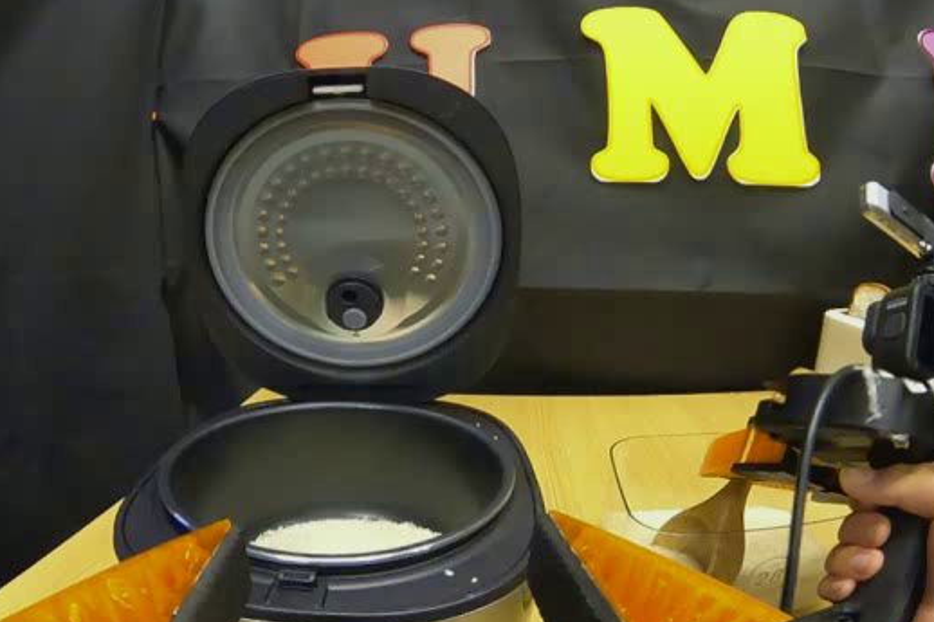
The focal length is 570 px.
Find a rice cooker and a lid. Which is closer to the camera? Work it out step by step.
Rice cooker: at (347, 269), depth ~ 36.8 cm
Lid: at (347, 164), depth ~ 33.3 cm
Comparison: 33.3 < 36.8
Closer to the camera: lid
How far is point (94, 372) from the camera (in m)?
0.835
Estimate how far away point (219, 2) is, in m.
0.844
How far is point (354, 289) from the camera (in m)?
0.364
